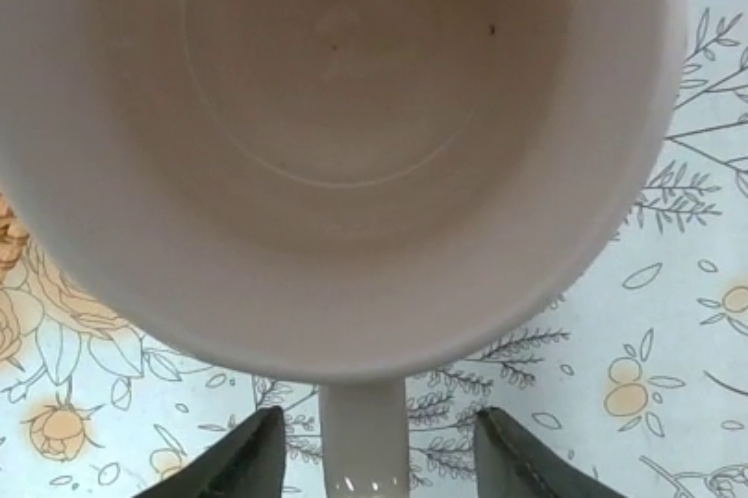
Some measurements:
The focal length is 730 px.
1. In a straight line, how far is the pink cup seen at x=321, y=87 from the fingertips?
(1) 0.71 m
(2) 0.32 m
(3) 0.07 m
(4) 0.15 m
(3) 0.07 m
